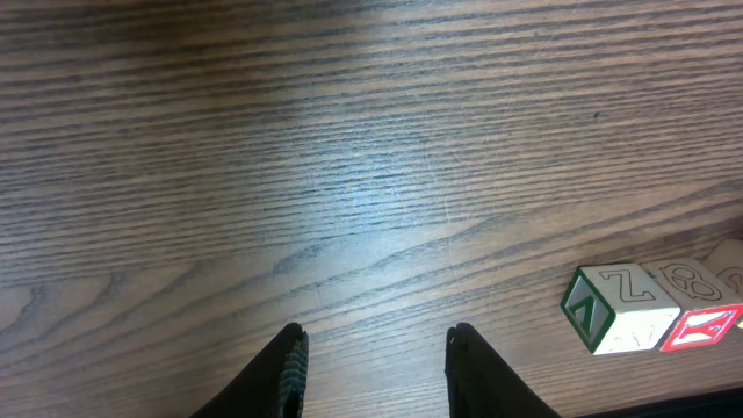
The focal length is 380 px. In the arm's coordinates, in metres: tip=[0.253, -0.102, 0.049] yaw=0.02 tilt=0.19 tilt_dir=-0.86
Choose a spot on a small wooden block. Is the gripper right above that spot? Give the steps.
Small wooden block: pixel (711, 303)
Going straight down, the gripper lands at: (352, 208)
Error right in the picture ≈ 0.155 m
Error up in the picture ≈ -0.044 m
Picture right, in the arm's axes = (cos(yaw), sin(yaw)) = (cos(0.02), sin(0.02)) = (1.000, 0.020)
Picture up, in the arm's axes = (-sin(yaw), cos(yaw)) = (-0.020, 1.000)
Move = error right * picture right + error up * picture up = 0.155 * (1.000, 0.020) + (-0.044) * (-0.020, 1.000) = (0.156, -0.041) m
Target = tip + move = (0.253, -0.102) + (0.156, -0.041) = (0.409, -0.143) m
Distance to move = sqrt(0.156^2 + (-0.041)^2) = 0.161 m
Lined up (within 0.02 m)? 0.161 >= 0.02, so no
